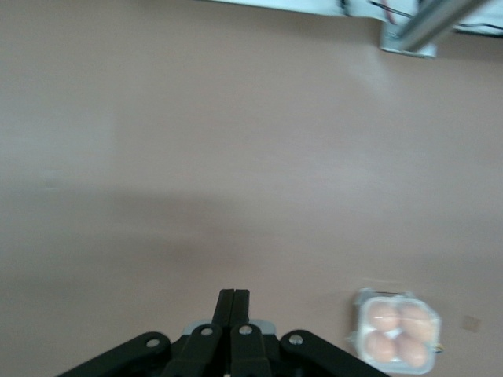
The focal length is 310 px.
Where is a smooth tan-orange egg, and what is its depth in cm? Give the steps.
Position in the image: (416, 322)
Opposite edges: (401, 322), (432, 322)
Apparent size = 432 - 401 = 31 px
Real size ≈ 4.2 cm
Distance = focal length * real size / apparent size = 310 * 4.2 / 31 = 42.0 cm
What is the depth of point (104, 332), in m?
0.461
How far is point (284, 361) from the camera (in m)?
0.107
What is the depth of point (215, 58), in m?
0.450
